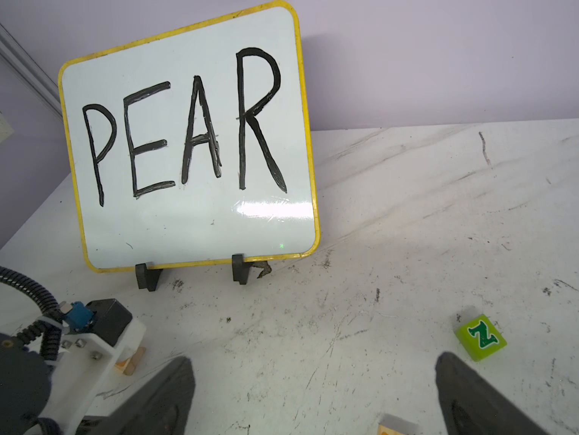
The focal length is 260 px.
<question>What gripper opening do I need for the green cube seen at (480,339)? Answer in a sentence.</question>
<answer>In reality, the green cube seen at (480,339) is 3.3 cm wide.</answer>
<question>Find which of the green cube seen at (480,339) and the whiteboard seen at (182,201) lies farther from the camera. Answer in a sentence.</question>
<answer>Checking the green cube seen at (480,339) against the whiteboard seen at (182,201), the farther from the camera turns out to be the whiteboard.</answer>
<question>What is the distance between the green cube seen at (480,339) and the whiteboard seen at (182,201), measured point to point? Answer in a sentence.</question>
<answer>Going straight from the green cube seen at (480,339) to the whiteboard seen at (182,201) covers 36.5 cm.</answer>
